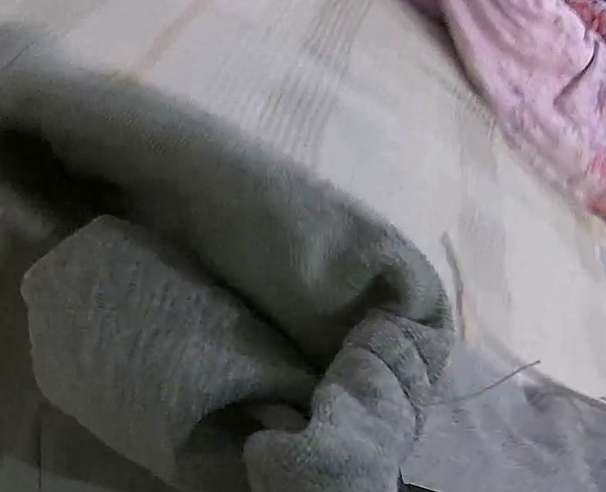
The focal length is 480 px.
Camera-wise, the spot at pixel (604, 361) or the spot at pixel (520, 341), which is closer?
Answer: spot at pixel (520, 341)
Camera-wise, the spot at pixel (398, 181) or the spot at pixel (429, 113), which is closer?
Answer: spot at pixel (398, 181)
Camera-wise, the spot at pixel (538, 314) or the spot at pixel (60, 368), which is closer?
Answer: spot at pixel (60, 368)
Estimate, in the real 3D scene, the distance from the spot at pixel (604, 361) to the spot at pixel (520, 341). Use meters.
Answer: 0.187
